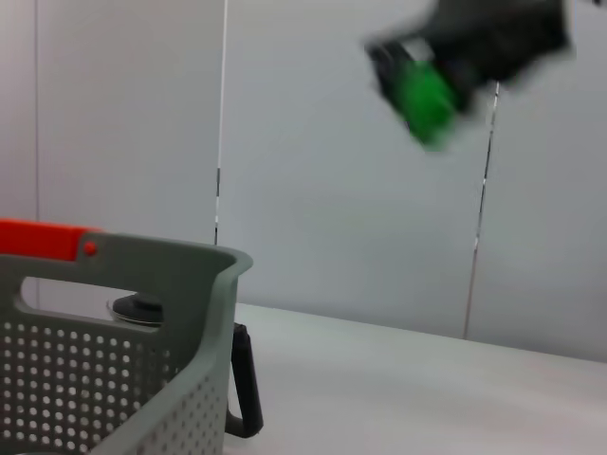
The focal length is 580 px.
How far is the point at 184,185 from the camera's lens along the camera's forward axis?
884mm

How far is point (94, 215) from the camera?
92.8 centimetres

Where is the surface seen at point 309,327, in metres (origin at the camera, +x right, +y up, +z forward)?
(0.017, -0.132, 0.787)

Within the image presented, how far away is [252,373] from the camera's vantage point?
18.27 inches

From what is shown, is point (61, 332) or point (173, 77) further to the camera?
point (173, 77)

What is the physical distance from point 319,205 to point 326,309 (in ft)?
0.515

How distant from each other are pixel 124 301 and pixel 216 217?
1.359 feet

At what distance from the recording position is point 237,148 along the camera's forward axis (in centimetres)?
85.6

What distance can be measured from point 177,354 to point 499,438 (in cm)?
32.4

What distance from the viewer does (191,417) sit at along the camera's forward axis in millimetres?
274

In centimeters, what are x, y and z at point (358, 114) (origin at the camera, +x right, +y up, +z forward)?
(8.6, 16.3, 80.7)

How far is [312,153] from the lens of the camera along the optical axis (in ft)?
2.726

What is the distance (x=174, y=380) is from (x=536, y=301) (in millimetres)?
658

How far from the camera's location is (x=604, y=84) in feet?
2.394

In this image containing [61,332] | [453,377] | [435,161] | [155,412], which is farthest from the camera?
[435,161]

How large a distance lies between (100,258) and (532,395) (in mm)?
482

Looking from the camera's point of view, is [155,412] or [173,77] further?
[173,77]

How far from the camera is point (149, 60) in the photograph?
0.865m

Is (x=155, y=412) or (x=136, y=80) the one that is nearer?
(x=155, y=412)

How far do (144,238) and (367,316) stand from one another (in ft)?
1.728

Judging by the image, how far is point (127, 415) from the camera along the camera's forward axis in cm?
39.4

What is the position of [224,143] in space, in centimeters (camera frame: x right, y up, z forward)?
(-10.8, 13.0, 86.0)

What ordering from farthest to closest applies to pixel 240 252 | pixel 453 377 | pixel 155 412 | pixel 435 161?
pixel 435 161, pixel 453 377, pixel 240 252, pixel 155 412
